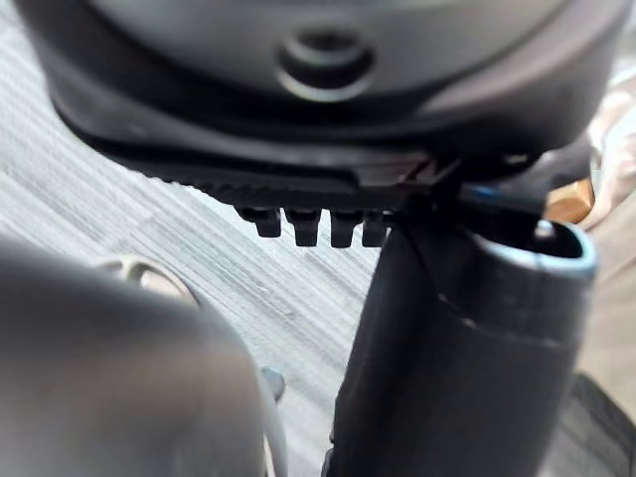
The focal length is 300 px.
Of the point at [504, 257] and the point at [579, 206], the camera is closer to the point at [504, 257].
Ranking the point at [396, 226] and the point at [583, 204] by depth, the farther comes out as the point at [583, 204].
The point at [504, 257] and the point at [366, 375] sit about four centimetres from each other.
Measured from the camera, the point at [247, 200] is eight centimetres away.
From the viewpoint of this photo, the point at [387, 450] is six centimetres away.
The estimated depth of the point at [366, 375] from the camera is seven centimetres.
